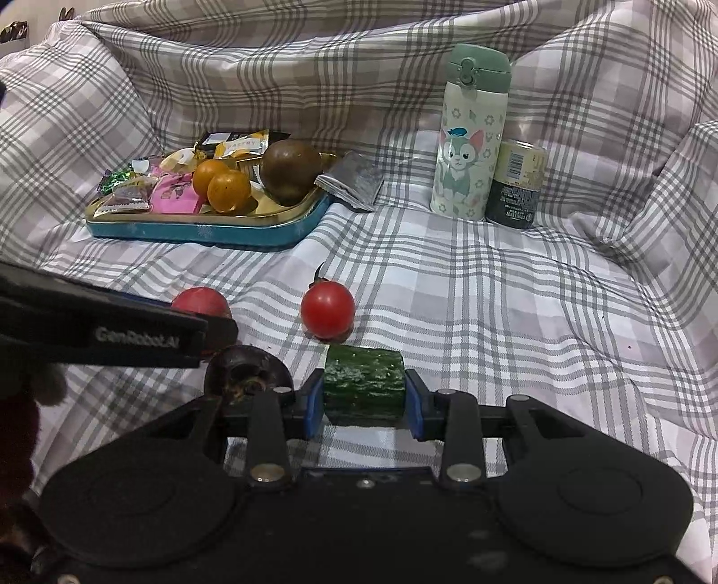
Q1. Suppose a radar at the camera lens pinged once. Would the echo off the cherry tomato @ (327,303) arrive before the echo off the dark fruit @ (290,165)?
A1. yes

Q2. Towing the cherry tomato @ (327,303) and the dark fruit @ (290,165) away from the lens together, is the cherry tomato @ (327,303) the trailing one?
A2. yes

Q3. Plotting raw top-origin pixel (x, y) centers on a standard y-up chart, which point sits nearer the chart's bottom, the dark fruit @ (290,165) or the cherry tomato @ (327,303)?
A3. the dark fruit

